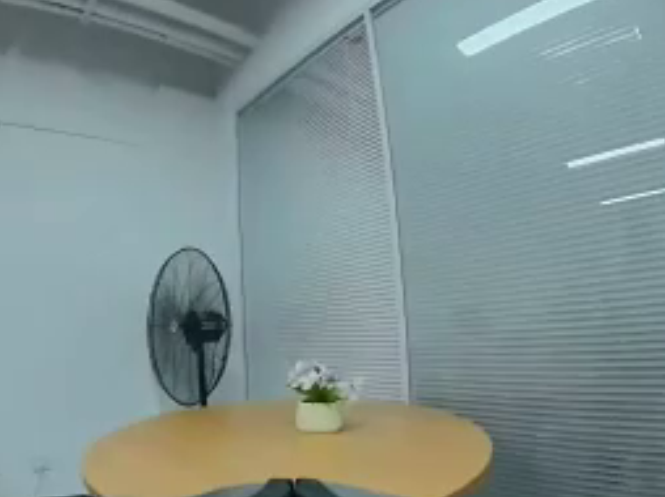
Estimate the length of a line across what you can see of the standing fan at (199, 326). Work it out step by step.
Physical span ≈ 40.6 cm
Edge pixels: (147, 326), (229, 326)
Span in the image = 229 - 147 = 82 px
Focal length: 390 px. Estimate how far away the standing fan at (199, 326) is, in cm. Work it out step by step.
Depth = focal length * physical span / span in the image = 390 * 40.6 / 82 = 193.1 cm
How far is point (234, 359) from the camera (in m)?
2.21
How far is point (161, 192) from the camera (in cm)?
221.6
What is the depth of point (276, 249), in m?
2.00
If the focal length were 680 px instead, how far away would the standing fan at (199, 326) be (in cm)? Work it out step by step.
Depth = focal length * physical span / span in the image = 680 * 40.6 / 82 = 336.7 cm
